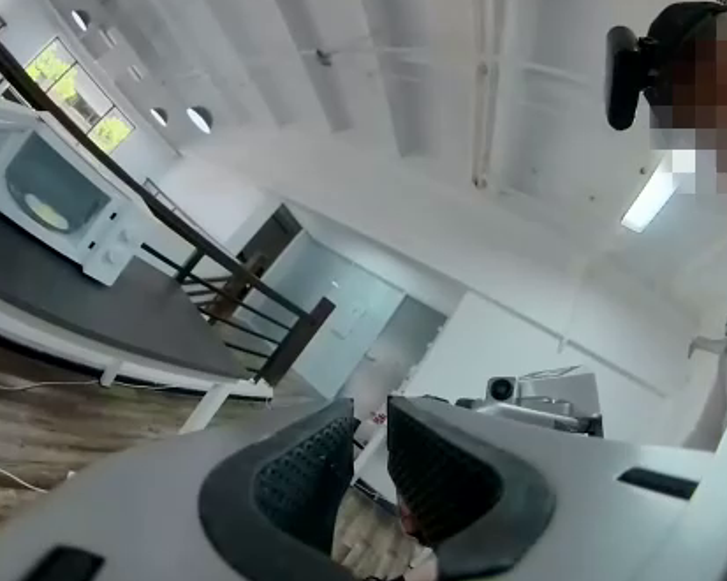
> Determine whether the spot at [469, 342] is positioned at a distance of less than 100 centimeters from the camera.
No.
